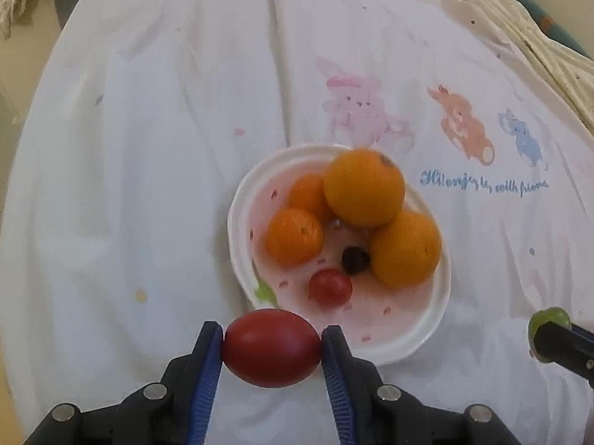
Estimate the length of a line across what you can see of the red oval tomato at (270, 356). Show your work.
Actual size ≈ 3.1 cm
Opposite edges: (267, 387), (277, 308)
Size in pixels = √((277 - 267)² + (387 - 308)²) = 80 px
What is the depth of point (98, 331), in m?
0.18
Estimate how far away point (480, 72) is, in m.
0.45
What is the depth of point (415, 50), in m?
0.41
